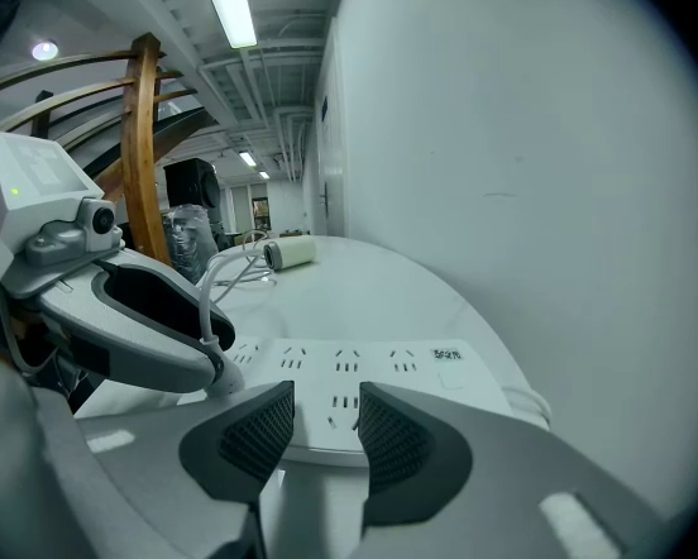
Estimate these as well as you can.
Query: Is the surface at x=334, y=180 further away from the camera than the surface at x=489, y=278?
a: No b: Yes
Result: b
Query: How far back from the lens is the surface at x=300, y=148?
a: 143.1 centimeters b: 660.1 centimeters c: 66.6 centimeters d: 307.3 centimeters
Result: d
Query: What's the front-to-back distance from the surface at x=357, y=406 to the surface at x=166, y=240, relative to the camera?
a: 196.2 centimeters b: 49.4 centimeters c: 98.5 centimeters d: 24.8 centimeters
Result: c
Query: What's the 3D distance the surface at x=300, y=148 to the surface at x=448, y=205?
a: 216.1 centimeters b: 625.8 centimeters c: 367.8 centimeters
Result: c
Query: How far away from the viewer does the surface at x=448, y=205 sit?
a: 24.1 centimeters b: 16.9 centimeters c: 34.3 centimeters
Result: c
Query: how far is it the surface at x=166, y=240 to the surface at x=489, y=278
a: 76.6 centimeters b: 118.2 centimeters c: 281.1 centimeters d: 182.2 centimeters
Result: d
